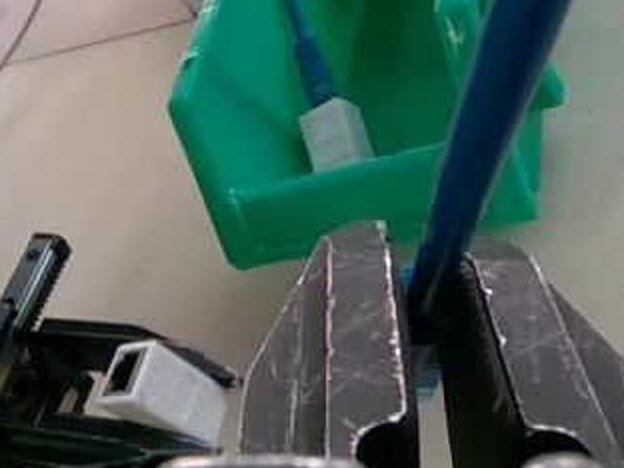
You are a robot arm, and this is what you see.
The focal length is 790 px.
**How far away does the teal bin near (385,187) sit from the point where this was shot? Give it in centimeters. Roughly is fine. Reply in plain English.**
The z-distance from the camera to the teal bin near (385,187) is 25 cm.

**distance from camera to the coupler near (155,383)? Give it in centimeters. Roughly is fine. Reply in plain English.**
The coupler near (155,383) is at a depth of 23 cm.

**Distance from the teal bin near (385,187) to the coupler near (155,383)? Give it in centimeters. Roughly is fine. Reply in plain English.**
The coupler near (155,383) and the teal bin near (385,187) are 9 cm apart.

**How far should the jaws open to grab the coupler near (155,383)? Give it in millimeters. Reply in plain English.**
The breadth of the coupler near (155,383) is about 22 mm.

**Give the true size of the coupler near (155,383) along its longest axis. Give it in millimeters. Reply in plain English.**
The actual length of the coupler near (155,383) is close to 39 mm.

